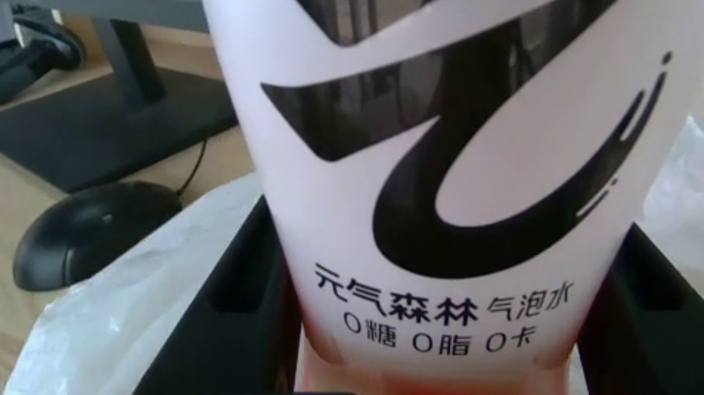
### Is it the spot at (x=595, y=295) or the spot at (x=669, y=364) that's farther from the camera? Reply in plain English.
The spot at (x=595, y=295) is further away.

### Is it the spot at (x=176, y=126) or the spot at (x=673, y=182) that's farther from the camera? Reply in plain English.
The spot at (x=176, y=126) is further away.

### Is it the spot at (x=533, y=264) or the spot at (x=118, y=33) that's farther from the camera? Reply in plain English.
The spot at (x=118, y=33) is further away.

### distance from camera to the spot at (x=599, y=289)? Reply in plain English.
I'd estimate 8.6 centimetres.

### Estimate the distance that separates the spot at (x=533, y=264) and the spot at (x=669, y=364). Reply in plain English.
I'd say 2.6 centimetres.

